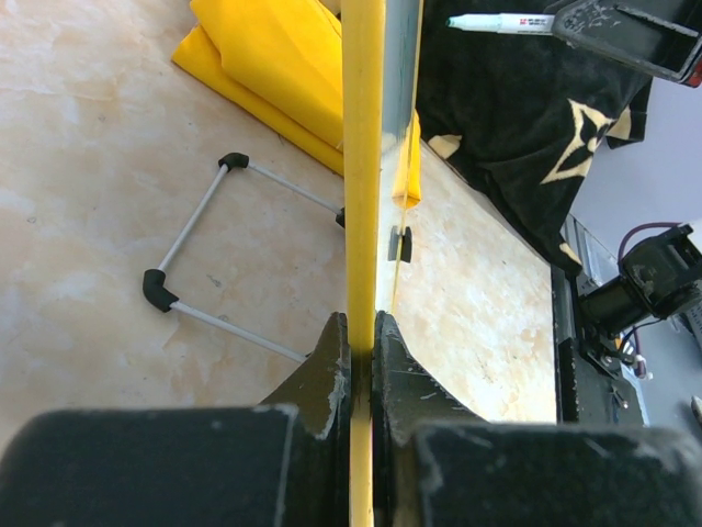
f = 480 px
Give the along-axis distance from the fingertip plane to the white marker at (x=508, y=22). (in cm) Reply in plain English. In the gripper's forward direction, the gap from the tips to the white marker at (x=508, y=22) measures 19.7 cm.
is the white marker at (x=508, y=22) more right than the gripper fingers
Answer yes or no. Yes.
